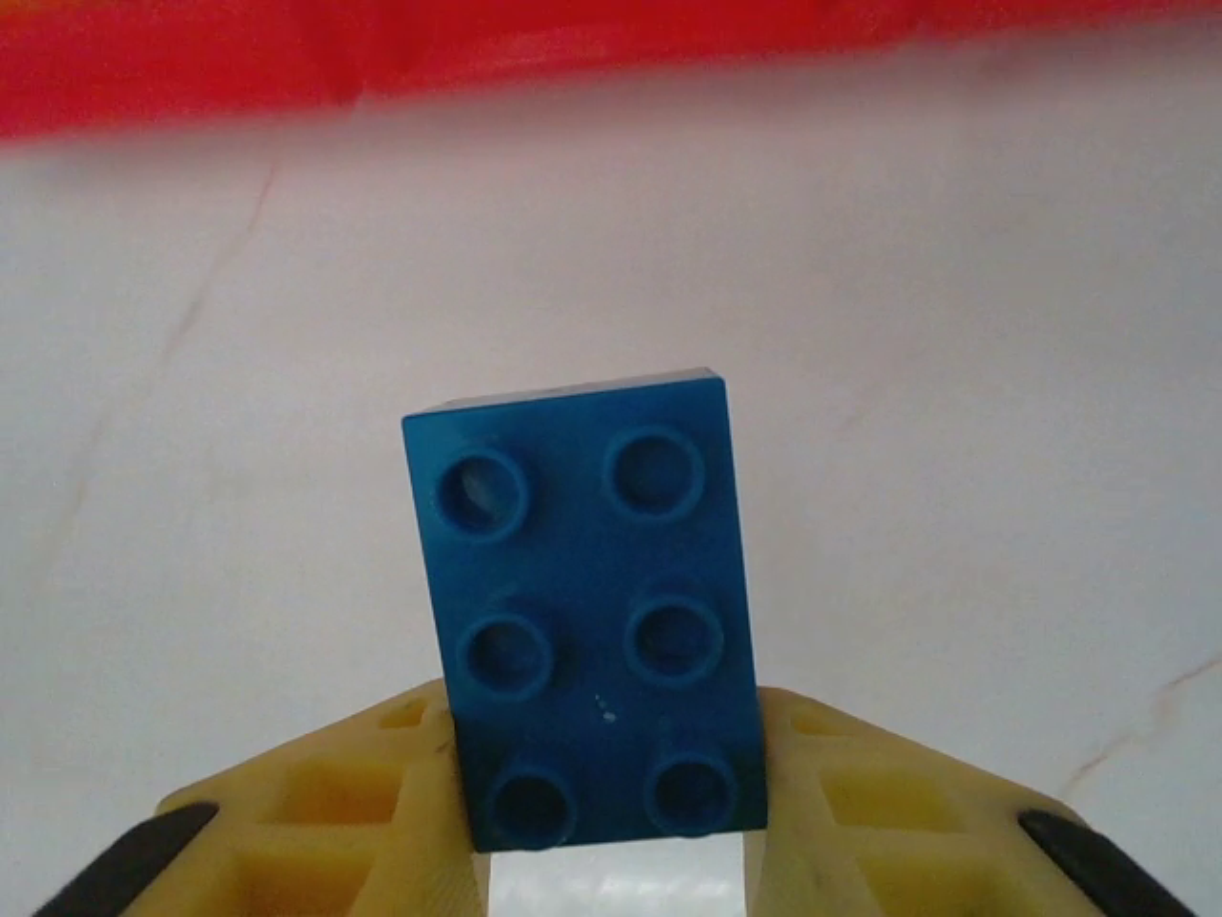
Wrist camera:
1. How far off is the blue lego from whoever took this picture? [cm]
7.2 cm.
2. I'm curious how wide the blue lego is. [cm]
3.1 cm.
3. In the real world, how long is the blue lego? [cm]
4.6 cm.
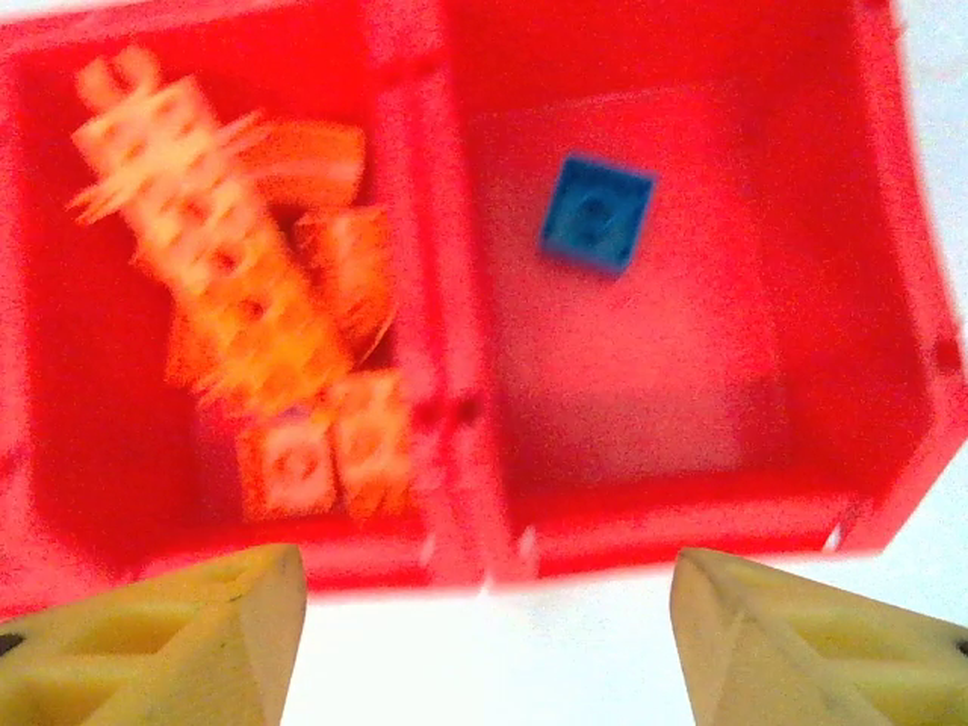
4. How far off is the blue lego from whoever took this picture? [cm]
20.4 cm.
